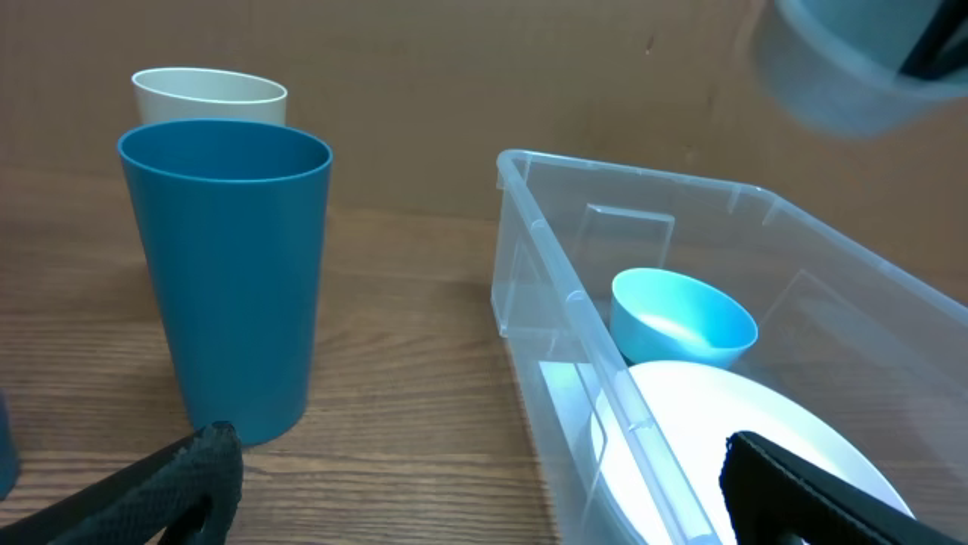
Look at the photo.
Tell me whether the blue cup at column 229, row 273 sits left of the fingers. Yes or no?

Yes.

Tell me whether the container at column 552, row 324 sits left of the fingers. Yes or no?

No.

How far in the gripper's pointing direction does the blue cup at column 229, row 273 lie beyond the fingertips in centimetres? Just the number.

12.5

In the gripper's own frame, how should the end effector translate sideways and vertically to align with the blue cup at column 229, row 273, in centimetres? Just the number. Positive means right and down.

-11.4, 2.3

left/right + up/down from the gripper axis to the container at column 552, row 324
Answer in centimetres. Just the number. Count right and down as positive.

4.0, 8.4

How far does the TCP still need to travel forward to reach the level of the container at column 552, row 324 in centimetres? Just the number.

17.9

